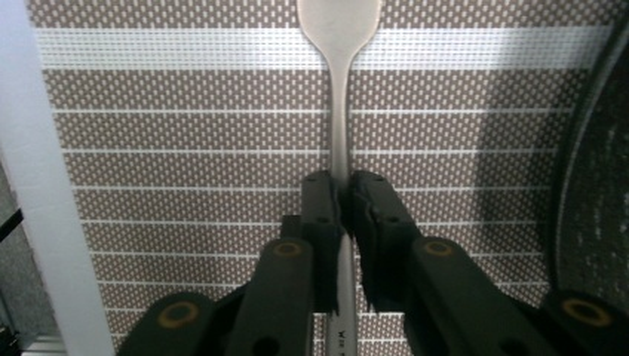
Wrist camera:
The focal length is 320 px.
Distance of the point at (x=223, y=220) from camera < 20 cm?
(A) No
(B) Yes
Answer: (B) Yes
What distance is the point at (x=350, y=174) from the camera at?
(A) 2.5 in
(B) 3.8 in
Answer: (B) 3.8 in
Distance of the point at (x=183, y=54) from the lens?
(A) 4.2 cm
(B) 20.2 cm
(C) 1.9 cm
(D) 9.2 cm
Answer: (D) 9.2 cm
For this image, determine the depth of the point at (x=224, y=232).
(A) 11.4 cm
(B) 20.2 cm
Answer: (A) 11.4 cm
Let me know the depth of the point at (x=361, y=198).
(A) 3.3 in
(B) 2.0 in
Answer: (A) 3.3 in
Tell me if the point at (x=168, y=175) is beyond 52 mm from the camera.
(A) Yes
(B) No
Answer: (A) Yes
